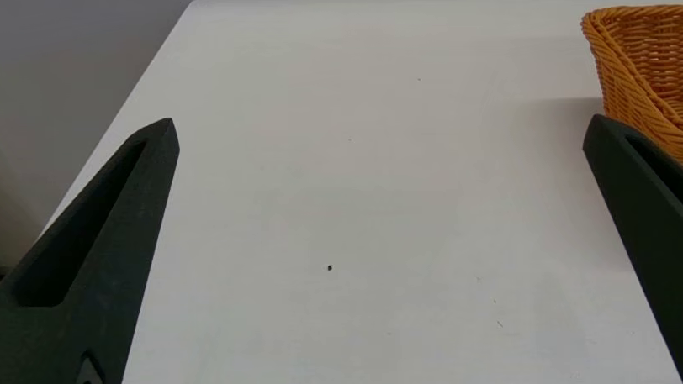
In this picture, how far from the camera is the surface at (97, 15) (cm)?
78cm

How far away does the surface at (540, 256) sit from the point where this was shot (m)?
0.37m

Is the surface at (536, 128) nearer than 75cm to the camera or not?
Yes

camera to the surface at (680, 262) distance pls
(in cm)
9cm

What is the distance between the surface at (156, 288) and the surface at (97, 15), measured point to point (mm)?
577mm

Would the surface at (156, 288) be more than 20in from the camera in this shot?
No

